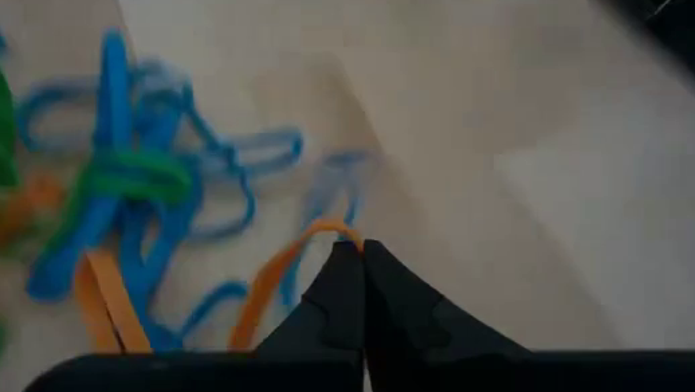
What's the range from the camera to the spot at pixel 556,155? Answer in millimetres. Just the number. 195
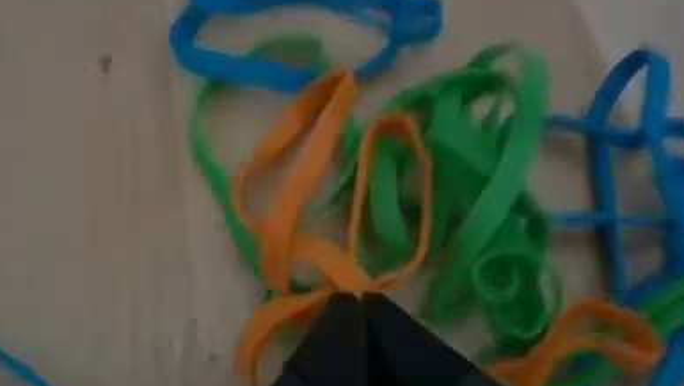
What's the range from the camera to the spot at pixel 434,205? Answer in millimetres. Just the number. 136
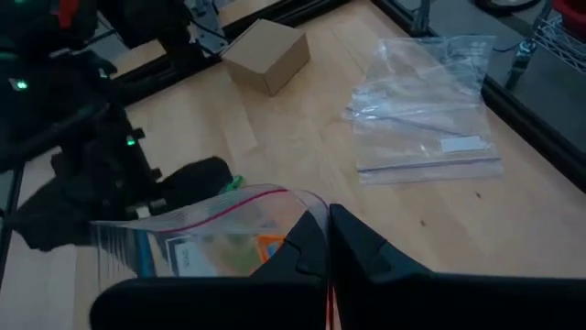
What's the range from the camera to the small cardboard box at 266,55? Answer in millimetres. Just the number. 467
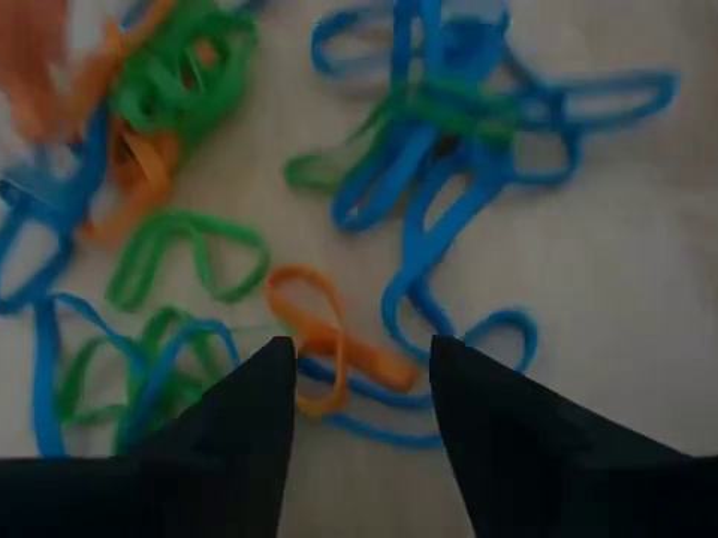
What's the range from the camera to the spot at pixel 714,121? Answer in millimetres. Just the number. 152
